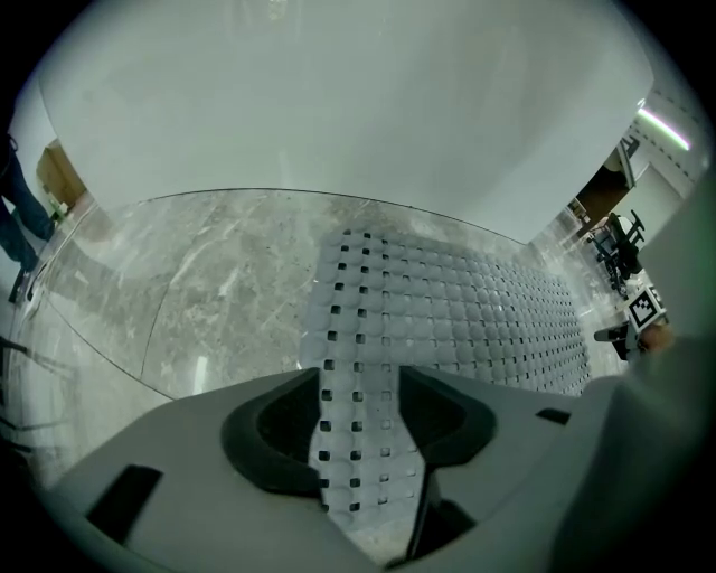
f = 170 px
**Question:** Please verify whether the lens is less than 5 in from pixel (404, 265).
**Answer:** Nope.

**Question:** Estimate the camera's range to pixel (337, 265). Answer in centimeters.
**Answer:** 21 cm.

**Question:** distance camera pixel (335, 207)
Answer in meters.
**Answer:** 0.26 m.

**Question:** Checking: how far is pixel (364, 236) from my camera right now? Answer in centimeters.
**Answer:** 24 cm.

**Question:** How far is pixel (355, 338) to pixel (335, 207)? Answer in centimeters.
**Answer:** 21 cm.

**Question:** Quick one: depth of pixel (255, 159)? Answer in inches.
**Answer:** 8 in.

